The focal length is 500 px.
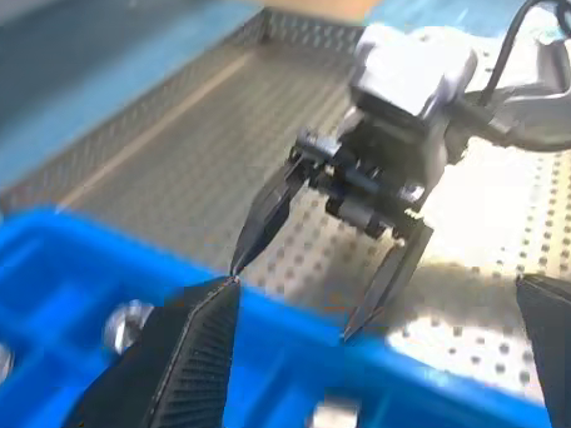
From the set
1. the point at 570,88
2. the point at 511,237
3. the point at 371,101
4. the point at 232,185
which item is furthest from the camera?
the point at 232,185

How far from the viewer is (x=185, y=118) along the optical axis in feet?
1.598

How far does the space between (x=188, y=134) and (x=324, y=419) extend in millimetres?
318

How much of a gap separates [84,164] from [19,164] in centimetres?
6.0

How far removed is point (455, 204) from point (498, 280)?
0.081 m

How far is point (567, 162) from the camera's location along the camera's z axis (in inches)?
16.25

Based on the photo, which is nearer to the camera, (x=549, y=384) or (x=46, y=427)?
(x=549, y=384)

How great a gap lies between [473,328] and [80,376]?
0.226m

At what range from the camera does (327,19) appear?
1.896 ft

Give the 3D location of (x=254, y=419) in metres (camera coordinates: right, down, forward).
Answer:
(-0.015, 0.099, 0.231)

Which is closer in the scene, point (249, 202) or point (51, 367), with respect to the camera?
point (51, 367)

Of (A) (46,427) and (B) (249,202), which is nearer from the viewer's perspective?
(A) (46,427)

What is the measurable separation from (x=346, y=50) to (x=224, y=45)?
0.458 ft

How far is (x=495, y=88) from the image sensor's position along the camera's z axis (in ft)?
0.890

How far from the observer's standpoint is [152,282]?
272 mm

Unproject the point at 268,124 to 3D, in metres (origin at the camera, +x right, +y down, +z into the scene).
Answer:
(-0.015, -0.085, 0.477)

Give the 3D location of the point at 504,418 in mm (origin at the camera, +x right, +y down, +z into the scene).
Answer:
(93, 87, 196)

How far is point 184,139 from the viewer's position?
460 mm

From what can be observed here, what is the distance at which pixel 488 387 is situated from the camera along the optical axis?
207 millimetres

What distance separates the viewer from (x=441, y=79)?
225mm

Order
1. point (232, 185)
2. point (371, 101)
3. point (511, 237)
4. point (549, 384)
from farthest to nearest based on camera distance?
point (232, 185) → point (511, 237) → point (371, 101) → point (549, 384)

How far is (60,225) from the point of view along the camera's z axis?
0.294 metres

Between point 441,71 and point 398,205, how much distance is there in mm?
70
